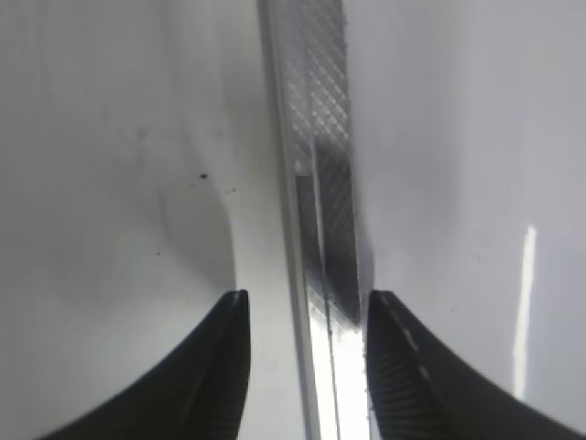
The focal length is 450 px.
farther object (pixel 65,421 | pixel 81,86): pixel 65,421
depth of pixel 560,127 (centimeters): 13.3
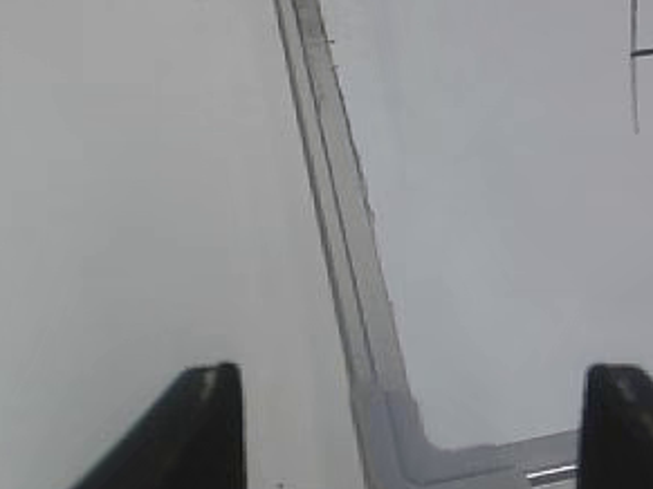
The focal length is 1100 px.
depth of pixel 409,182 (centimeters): 41.1
